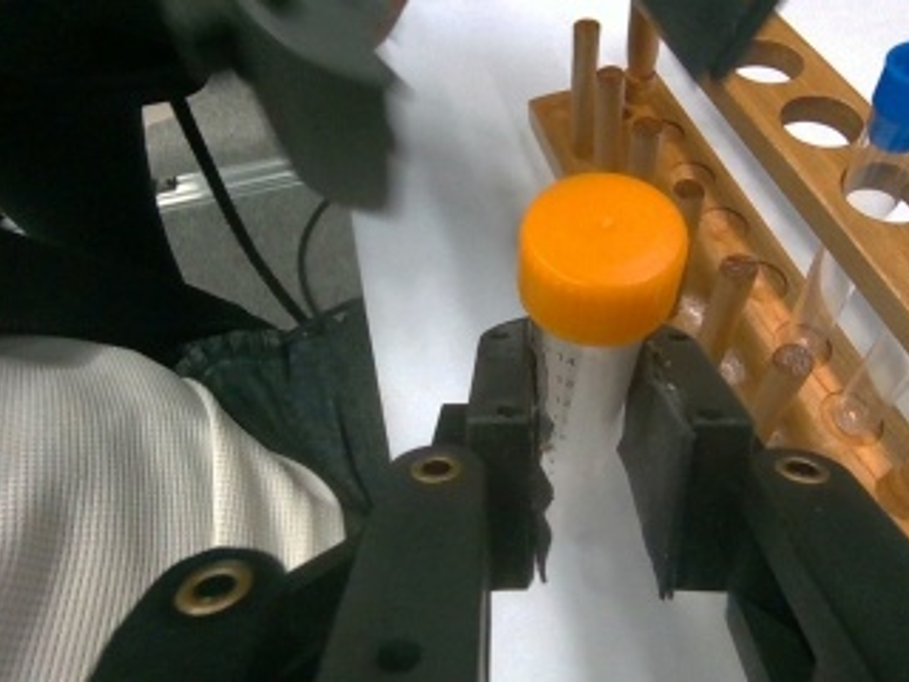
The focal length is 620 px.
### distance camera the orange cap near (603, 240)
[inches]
The depth is 2.4 in.

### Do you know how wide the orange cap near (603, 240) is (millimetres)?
Roughly 16 mm.

